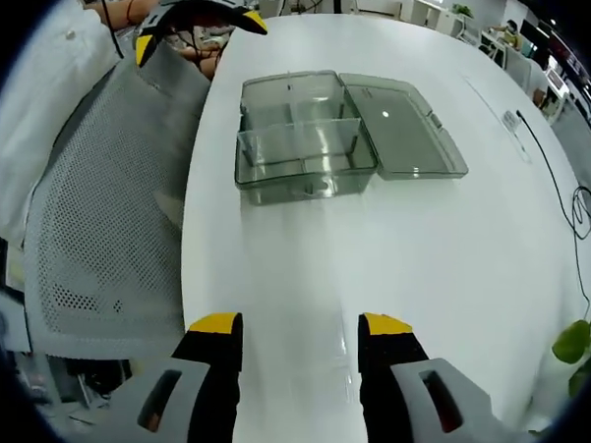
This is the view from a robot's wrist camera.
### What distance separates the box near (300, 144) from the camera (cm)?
approximately 19.8 cm

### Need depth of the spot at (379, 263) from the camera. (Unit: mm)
approximately 172 mm

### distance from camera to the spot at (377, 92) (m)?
approximately 0.218 m

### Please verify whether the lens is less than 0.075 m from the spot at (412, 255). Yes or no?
no

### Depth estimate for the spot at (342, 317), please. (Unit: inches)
approximately 6.2 in

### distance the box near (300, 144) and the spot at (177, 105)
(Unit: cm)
approximately 23.3 cm

